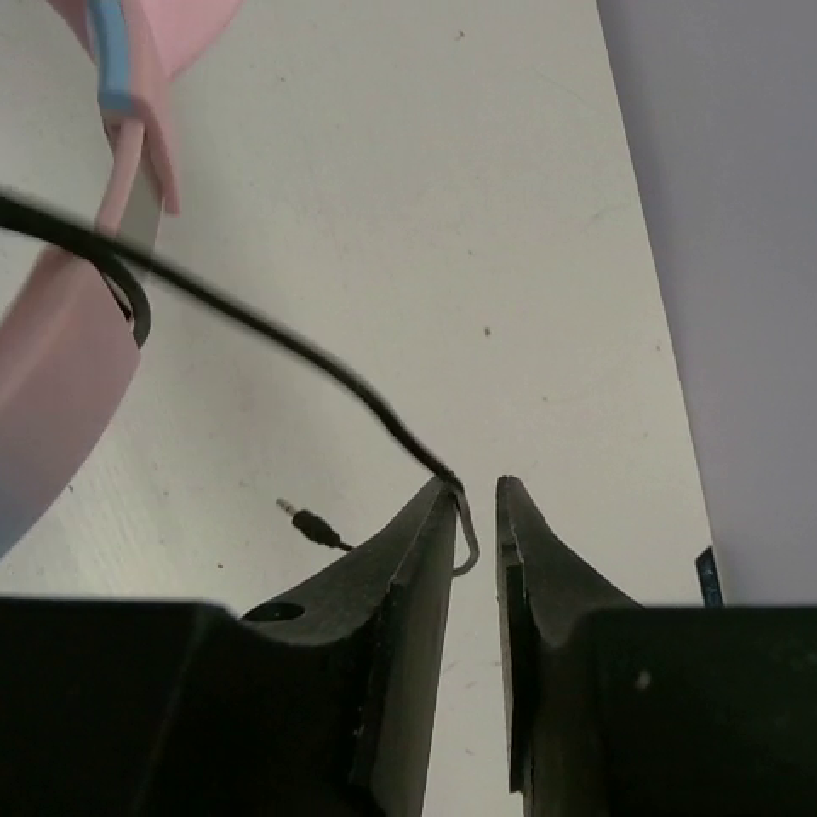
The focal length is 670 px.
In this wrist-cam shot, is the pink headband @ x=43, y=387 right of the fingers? No.
